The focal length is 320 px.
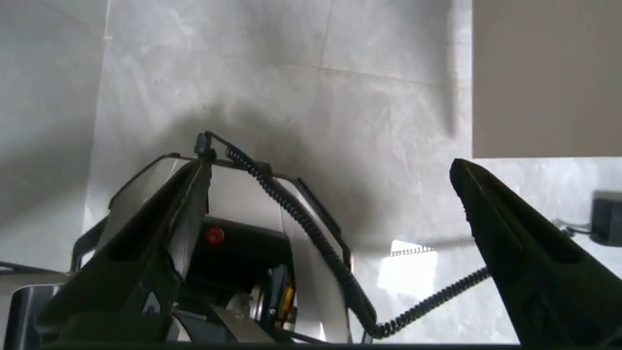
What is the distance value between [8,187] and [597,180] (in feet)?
4.14

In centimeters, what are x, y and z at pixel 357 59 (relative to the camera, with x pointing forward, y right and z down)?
(73.8, 10.9, -26.7)

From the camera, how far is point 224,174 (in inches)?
20.61

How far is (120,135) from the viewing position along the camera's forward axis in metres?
0.82

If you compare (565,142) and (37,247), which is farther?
(37,247)

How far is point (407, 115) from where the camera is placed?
2.391 ft

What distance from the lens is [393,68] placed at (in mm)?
728

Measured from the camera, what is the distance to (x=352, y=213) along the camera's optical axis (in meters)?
0.76

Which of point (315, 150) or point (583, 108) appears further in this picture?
point (315, 150)

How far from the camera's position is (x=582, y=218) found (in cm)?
68.5

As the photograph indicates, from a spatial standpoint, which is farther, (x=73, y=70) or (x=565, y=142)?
(x=73, y=70)

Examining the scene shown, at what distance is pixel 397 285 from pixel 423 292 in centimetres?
6.2

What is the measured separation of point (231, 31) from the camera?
2.547 ft

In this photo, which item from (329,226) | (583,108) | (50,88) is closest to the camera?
(583,108)

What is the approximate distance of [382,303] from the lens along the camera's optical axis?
0.77 m

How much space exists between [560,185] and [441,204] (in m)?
0.25

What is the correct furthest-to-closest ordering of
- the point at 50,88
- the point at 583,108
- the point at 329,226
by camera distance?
the point at 50,88 > the point at 329,226 > the point at 583,108

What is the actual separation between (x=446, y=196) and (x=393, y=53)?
0.35m

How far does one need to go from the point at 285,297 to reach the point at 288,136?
1.262ft

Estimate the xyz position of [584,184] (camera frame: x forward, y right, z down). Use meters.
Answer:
(0.683, 0.596, 0.022)

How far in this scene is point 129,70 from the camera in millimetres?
813

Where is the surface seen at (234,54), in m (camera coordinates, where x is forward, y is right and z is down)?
(0.776, -0.186, -0.293)

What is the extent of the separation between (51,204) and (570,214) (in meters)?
1.21
